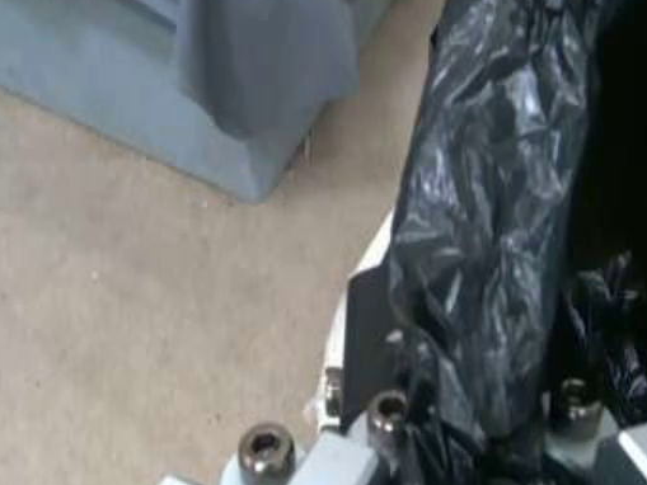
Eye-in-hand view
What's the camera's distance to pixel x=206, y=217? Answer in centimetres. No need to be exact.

Roughly 69cm.

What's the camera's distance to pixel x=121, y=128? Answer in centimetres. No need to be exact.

Roughly 73cm.

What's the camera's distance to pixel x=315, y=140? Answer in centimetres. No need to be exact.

Roughly 72cm.

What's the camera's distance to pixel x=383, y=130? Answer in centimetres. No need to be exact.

Roughly 72cm.

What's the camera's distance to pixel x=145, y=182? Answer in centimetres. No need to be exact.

Roughly 72cm.

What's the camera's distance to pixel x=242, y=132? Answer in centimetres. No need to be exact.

Roughly 57cm.

